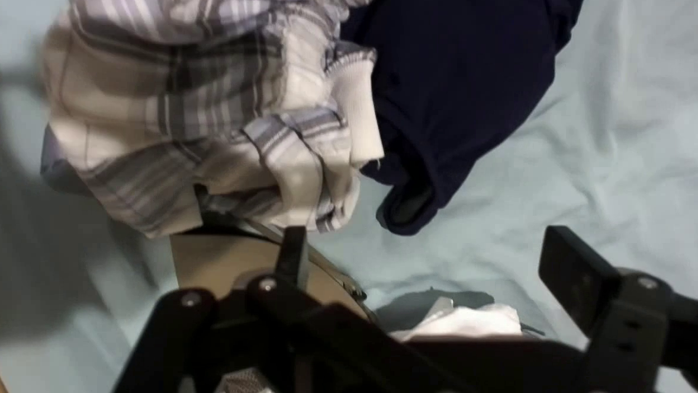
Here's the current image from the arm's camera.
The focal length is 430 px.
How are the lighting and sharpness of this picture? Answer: The picture is a bit soft and grainy, with dim, uneven lighting and some shadows.
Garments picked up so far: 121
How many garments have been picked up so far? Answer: 121 garments
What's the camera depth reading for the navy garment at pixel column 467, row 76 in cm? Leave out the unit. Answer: 30.0
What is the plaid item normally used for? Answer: Wearing as clothing
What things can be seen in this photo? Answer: A crumpled plaid garment, a navy garment, a tan item, something white and a black gripper are seen over a pale blue-green sheet.
